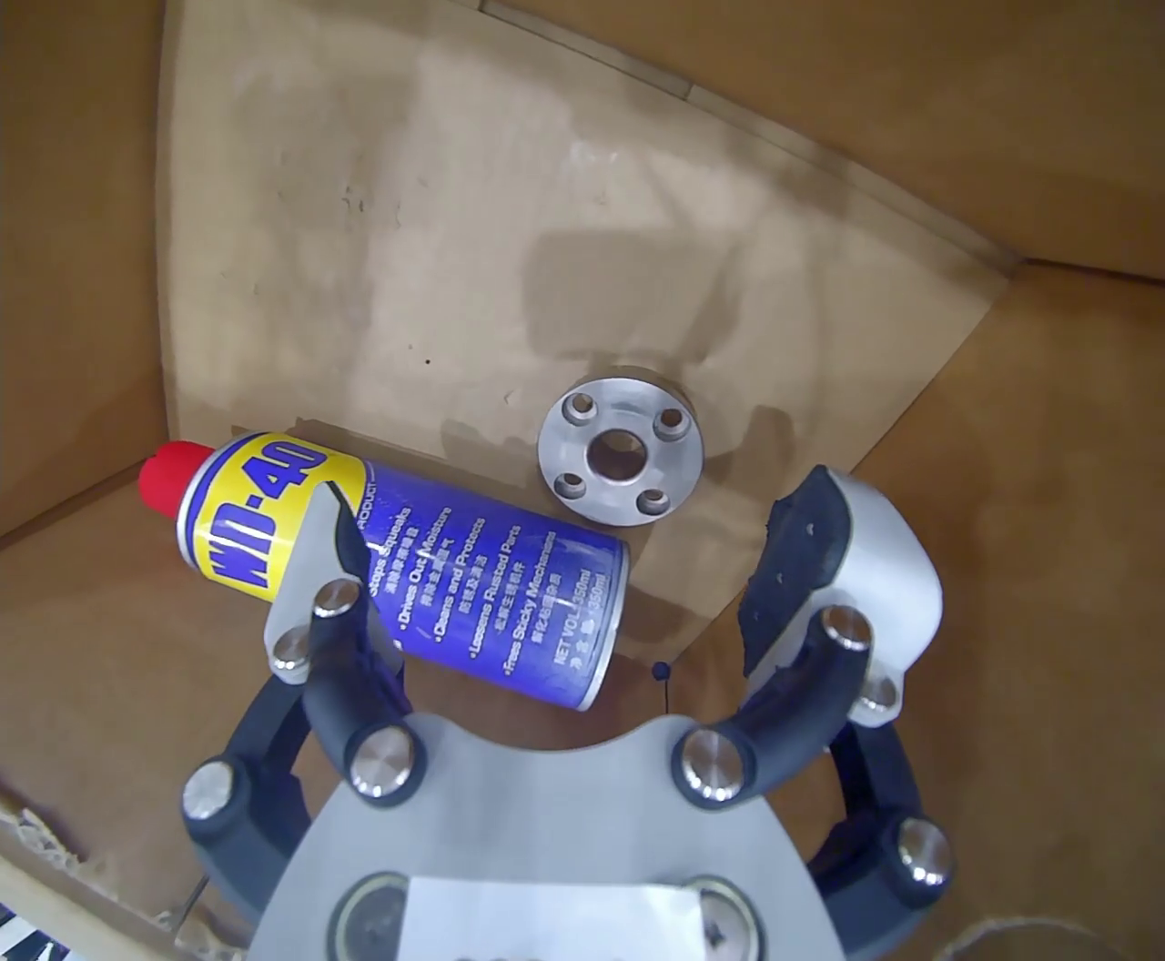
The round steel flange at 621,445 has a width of 2 in.
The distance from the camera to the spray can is 6 in.
